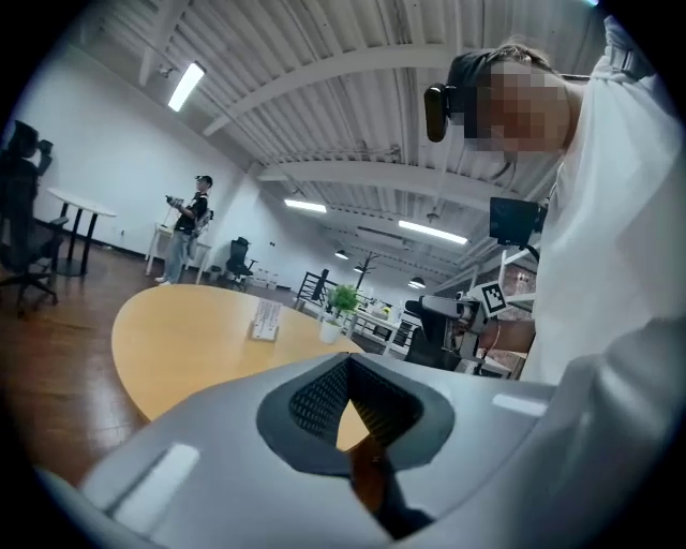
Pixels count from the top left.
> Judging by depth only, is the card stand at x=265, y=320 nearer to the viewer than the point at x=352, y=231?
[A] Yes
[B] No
A
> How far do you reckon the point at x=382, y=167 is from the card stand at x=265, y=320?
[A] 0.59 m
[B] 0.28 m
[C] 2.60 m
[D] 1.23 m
C
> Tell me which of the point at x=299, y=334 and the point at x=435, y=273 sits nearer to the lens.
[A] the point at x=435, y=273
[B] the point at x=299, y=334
B
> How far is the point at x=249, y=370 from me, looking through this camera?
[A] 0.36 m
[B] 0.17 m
A
